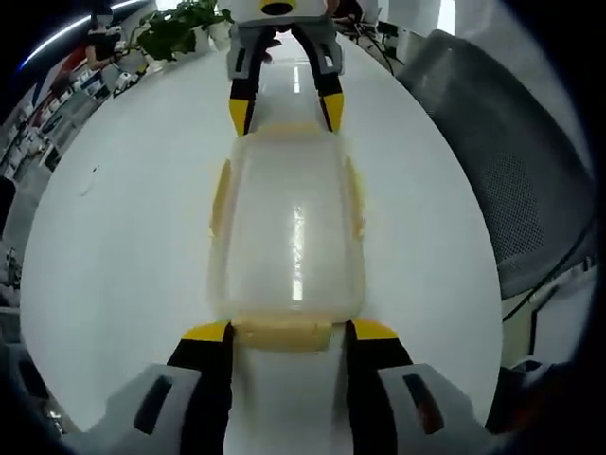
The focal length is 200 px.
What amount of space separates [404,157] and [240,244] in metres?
0.19

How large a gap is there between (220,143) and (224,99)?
0.12 m

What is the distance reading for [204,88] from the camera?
28.2 centimetres

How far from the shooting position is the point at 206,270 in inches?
5.61

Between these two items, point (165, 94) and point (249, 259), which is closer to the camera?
point (249, 259)

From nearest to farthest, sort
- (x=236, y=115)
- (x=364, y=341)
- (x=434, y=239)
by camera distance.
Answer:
(x=364, y=341) < (x=434, y=239) < (x=236, y=115)

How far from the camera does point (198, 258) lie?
0.15 metres

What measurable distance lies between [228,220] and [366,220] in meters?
0.11

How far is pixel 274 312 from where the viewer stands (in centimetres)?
12.7

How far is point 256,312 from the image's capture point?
0.13 m

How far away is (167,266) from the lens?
14.4 centimetres

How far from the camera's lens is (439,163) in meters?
0.18

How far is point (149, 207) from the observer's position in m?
0.17

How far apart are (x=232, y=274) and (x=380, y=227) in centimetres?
12.0

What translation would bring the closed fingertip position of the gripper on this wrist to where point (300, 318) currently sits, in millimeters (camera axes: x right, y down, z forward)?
(4, 4, -11)

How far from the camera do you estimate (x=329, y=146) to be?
0.623 ft

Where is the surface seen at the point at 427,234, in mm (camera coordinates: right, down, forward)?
(113, 5, 149)

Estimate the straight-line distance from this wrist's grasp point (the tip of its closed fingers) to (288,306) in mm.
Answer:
7

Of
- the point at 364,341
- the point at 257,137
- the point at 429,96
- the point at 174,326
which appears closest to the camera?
the point at 364,341

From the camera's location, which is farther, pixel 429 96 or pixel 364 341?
pixel 429 96

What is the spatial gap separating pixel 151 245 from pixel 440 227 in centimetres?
27.0

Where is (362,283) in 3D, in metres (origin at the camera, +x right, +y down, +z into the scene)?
(0.046, 0.039, 0.135)

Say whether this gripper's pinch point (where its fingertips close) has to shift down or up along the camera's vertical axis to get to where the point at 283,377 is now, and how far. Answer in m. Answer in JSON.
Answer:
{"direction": "down", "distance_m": 0.051}

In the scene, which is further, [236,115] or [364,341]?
[236,115]

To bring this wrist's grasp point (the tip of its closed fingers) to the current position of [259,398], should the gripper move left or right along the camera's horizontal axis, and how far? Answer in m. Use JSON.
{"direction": "left", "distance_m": 0.024}

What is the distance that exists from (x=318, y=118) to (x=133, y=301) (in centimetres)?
27.8

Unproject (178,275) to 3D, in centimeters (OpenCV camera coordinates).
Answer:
(-9.8, 3.8, 14.1)
